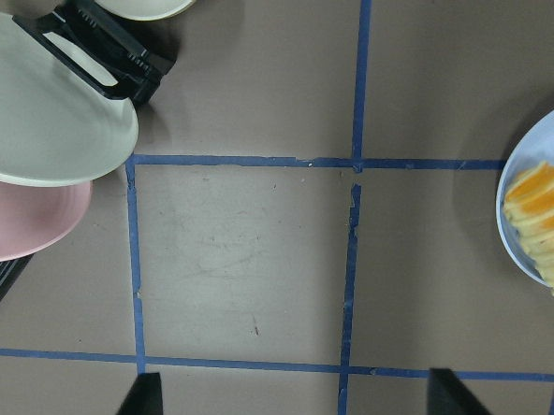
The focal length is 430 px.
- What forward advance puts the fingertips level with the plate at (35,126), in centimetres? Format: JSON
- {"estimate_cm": 22}
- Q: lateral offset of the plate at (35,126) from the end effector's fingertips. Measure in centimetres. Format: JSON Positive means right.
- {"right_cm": -20}
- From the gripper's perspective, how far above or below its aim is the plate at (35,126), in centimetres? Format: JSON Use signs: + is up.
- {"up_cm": 12}
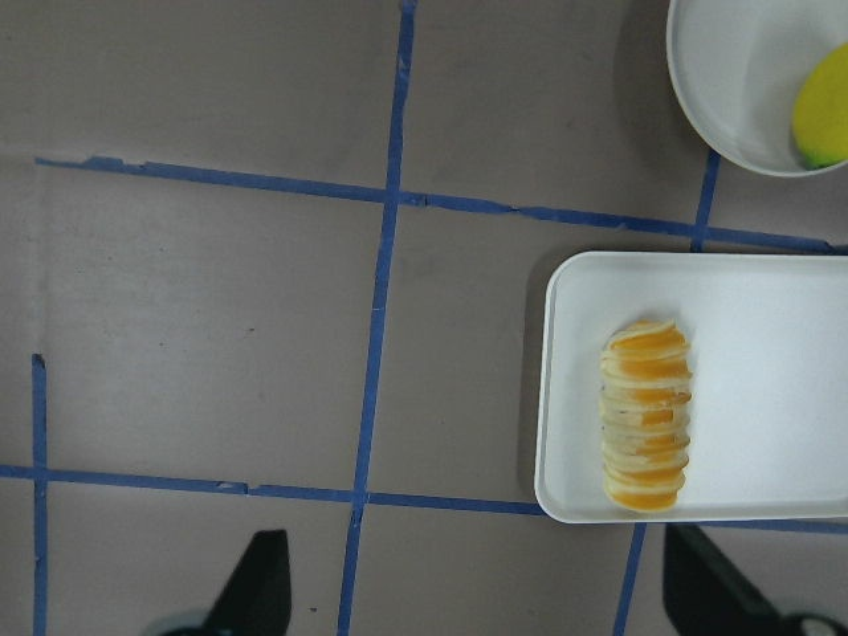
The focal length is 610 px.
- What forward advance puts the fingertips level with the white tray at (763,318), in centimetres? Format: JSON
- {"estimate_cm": 33}
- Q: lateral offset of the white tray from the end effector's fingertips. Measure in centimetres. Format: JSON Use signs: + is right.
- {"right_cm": 26}
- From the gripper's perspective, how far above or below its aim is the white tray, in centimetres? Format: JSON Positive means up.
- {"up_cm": 3}
